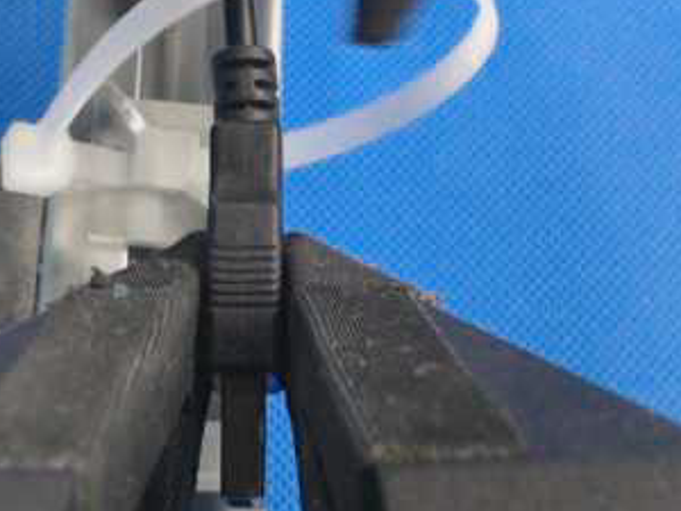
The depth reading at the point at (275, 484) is 7.7 inches.
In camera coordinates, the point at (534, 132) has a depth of 8.8 inches.
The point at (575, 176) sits 8.8 inches from the camera.
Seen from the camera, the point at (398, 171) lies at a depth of 8.6 inches.
